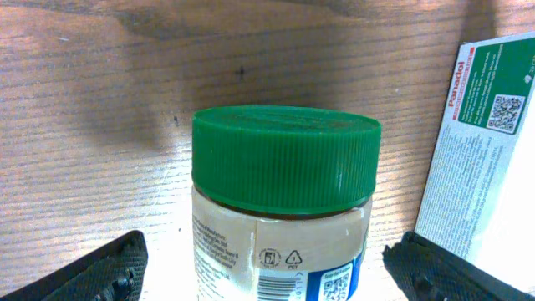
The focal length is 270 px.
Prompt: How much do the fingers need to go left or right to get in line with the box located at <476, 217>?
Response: 0.088 metres to the right, approximately.

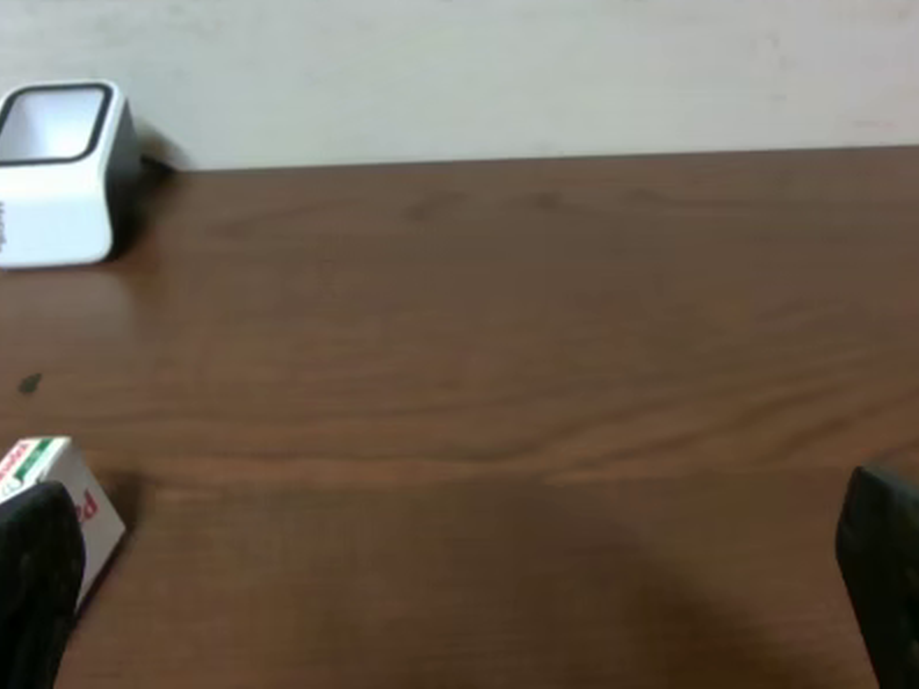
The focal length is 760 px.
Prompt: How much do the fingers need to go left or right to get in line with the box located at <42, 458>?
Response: 0.143 metres to the left, approximately.

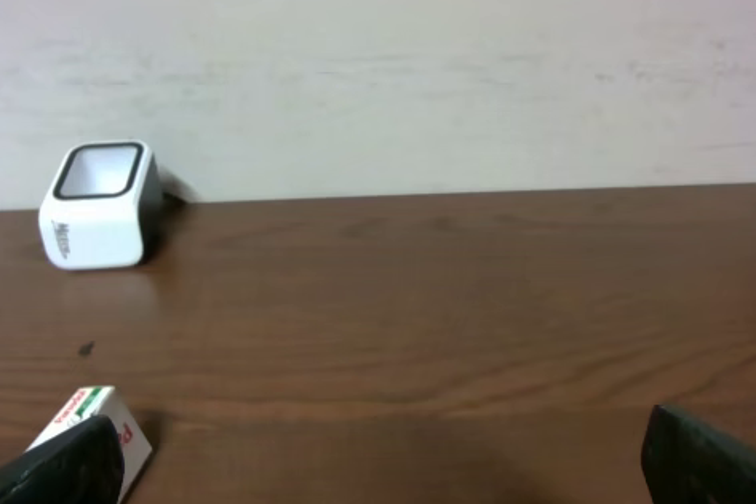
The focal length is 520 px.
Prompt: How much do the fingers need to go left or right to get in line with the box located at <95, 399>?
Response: 0.144 metres to the left, approximately.

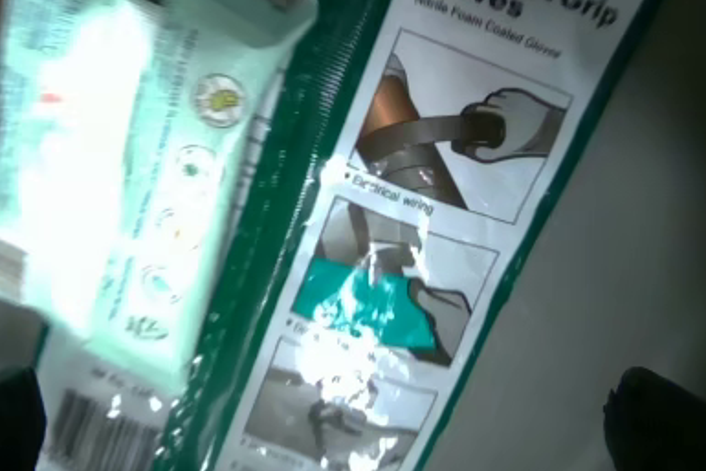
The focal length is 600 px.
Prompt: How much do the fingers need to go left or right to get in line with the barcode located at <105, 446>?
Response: 0.073 metres to the left, approximately.

